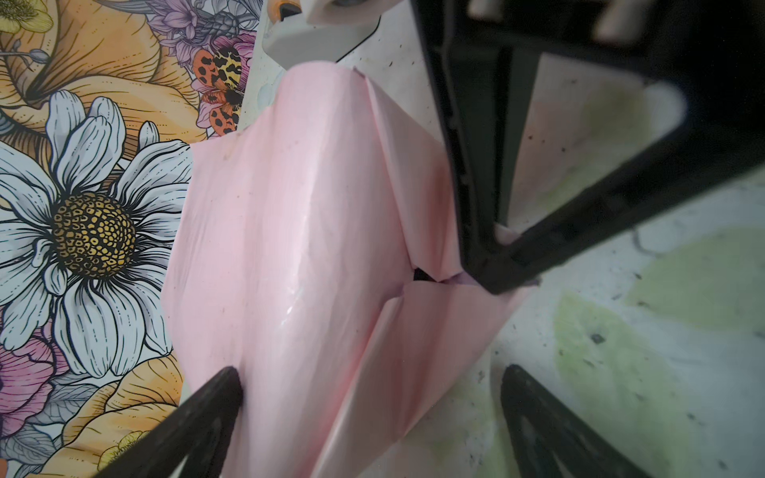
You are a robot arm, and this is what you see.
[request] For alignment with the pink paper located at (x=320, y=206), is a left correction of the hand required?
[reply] Yes.
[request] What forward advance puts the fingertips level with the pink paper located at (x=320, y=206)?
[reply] 1.2cm.
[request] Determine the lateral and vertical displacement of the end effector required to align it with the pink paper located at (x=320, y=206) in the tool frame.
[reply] 1.5cm left, 5.8cm up.
